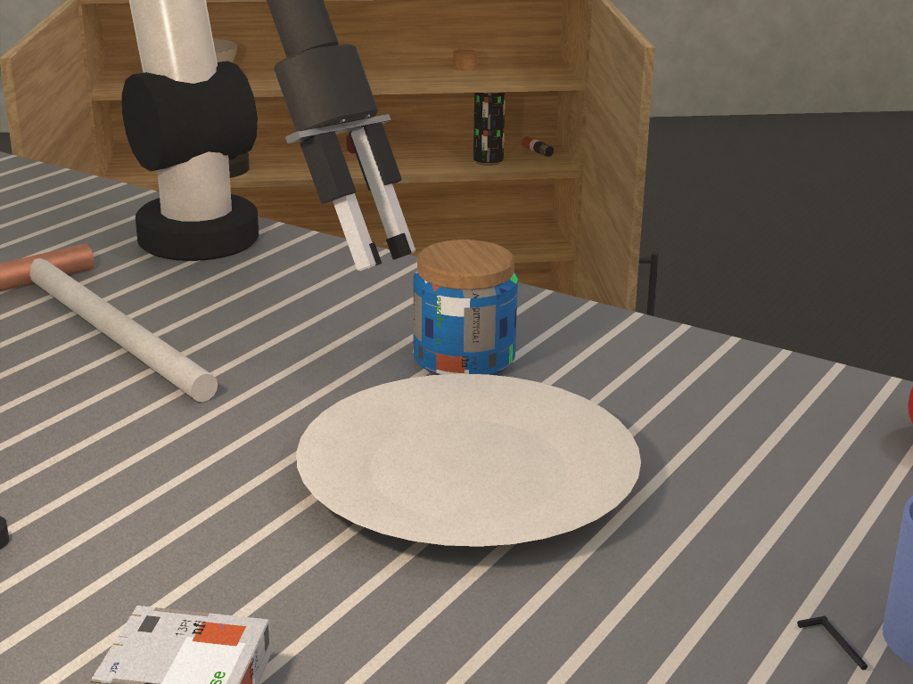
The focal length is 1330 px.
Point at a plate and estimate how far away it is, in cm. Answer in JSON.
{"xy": [468, 460], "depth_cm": 100.0}
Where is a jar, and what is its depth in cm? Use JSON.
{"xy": [464, 308], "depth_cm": 109.5}
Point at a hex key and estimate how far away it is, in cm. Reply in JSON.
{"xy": [835, 635], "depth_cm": 81.3}
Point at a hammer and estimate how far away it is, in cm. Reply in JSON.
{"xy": [105, 315], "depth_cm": 118.6}
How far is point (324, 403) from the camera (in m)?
1.088
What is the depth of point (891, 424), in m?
1.067
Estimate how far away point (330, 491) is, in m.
0.935
